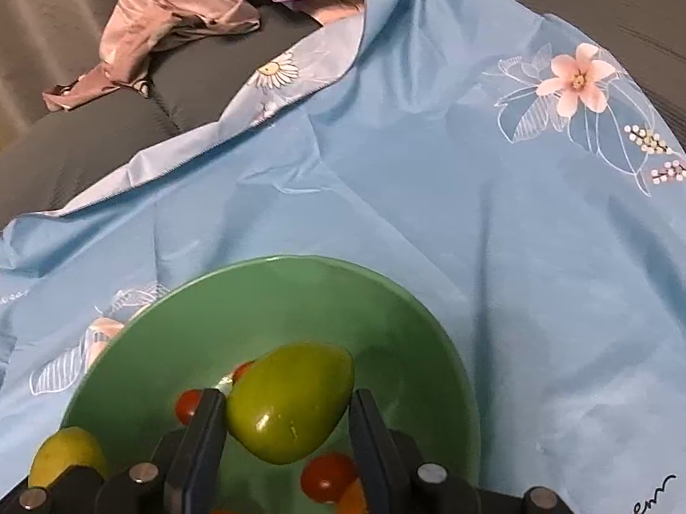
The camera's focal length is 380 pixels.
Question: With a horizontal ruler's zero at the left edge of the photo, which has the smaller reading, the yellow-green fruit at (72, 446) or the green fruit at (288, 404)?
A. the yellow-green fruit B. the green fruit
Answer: A.

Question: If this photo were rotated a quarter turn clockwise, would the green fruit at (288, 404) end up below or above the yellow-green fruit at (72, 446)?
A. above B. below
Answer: B.

